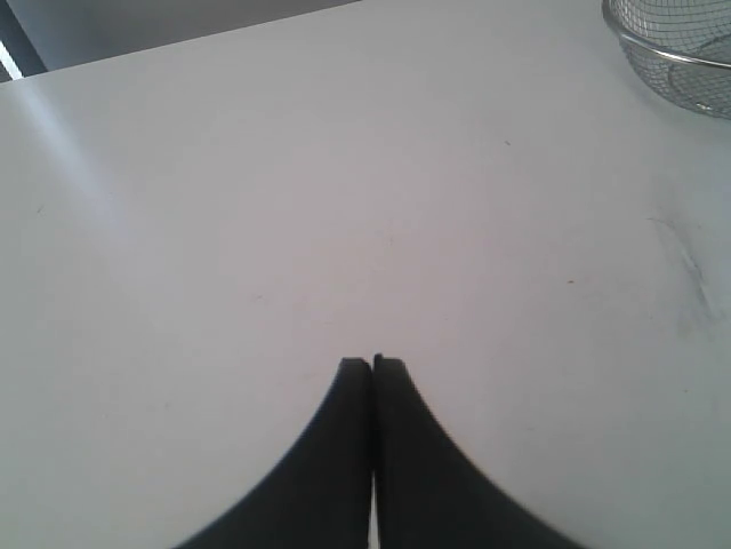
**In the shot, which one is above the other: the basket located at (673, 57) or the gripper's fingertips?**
The basket located at (673, 57) appears above the gripper's fingertips in the shot.

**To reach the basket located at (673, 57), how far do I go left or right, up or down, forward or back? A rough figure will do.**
About 17 centimeters to the right, 6 centimeters up and 24 centimeters forward.

